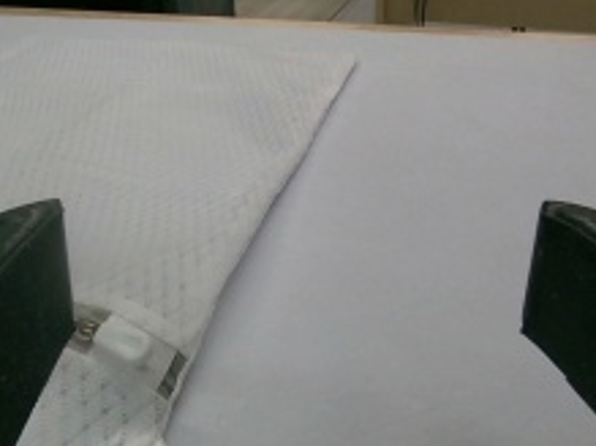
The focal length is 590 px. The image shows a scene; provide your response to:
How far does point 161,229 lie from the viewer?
0.267 meters

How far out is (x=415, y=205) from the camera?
27.5 cm

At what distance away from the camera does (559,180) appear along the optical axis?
28.5 centimetres

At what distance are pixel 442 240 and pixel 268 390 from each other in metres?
0.103

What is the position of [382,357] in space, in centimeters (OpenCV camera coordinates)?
(2.8, 4.5, 20.3)

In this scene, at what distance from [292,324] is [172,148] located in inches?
6.00

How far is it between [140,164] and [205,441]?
177 millimetres

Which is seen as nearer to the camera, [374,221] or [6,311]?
[6,311]

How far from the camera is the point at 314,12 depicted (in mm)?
2237

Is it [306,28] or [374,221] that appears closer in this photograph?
[374,221]

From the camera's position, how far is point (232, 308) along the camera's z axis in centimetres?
22.5

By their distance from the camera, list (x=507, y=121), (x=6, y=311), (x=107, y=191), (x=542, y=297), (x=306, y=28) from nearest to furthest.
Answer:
(x=6, y=311) → (x=542, y=297) → (x=107, y=191) → (x=507, y=121) → (x=306, y=28)

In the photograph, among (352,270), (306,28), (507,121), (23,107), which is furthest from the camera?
(306,28)

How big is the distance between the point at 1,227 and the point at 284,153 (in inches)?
9.41

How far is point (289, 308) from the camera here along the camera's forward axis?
8.82 inches

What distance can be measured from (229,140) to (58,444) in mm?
194

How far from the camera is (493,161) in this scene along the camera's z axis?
302 mm

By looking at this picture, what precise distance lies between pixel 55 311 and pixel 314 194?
20.3 centimetres

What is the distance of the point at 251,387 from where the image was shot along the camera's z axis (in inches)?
7.68

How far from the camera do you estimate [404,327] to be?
0.702 feet

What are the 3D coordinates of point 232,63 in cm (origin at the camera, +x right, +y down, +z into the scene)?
(-4.8, -11.6, 42.5)

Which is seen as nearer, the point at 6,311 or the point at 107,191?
the point at 6,311

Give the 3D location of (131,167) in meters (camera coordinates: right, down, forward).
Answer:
(-0.089, -0.030, 0.314)
